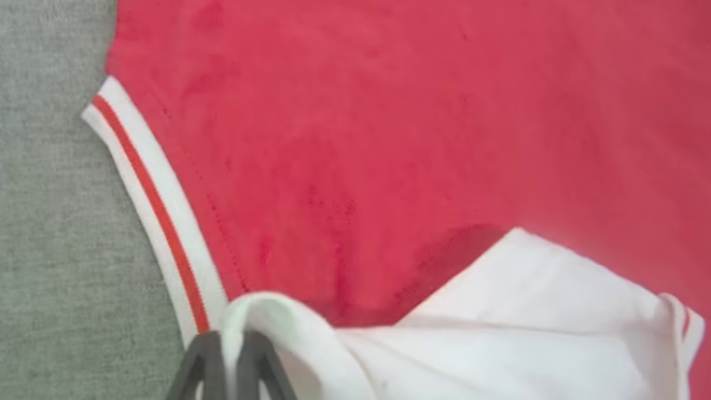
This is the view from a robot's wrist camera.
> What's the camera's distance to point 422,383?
12.9 cm.
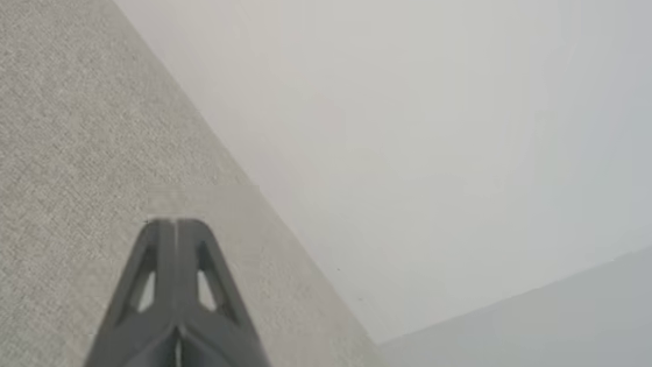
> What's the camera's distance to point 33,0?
26.7 cm.
